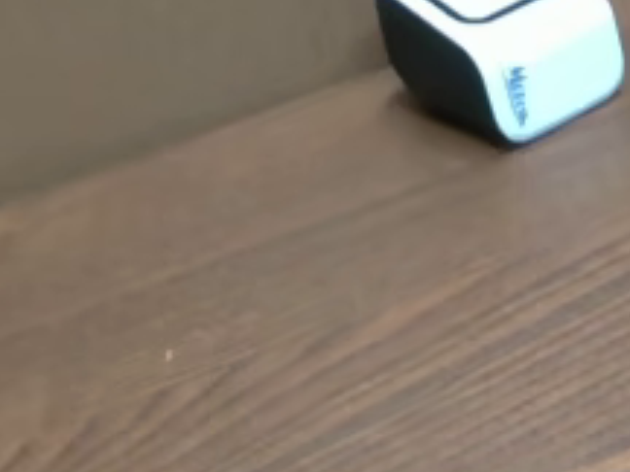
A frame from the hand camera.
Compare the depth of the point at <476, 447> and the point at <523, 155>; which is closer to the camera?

the point at <476, 447>

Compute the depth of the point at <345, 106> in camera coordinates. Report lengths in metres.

0.610 m

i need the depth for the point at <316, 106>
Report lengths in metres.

0.621 m

